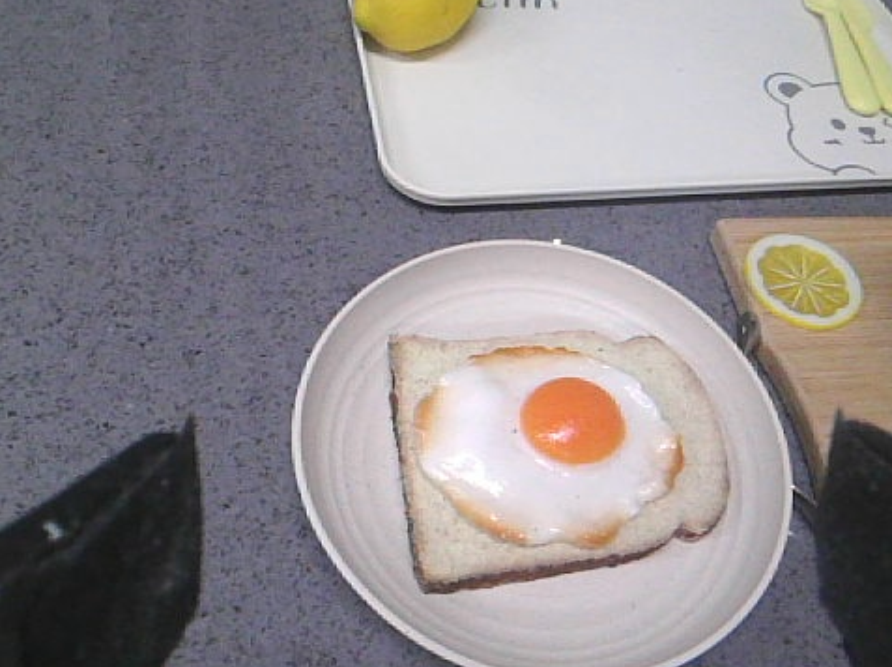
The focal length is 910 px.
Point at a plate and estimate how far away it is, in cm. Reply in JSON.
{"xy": [603, 626], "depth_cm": 33.7}
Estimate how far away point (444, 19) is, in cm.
52.5
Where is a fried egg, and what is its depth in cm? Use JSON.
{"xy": [548, 445], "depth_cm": 35.8}
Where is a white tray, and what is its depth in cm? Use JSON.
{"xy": [610, 75], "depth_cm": 56.6}
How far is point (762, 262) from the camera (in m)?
0.458
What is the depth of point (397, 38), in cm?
52.3
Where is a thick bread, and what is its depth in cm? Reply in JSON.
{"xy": [457, 555], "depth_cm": 33.3}
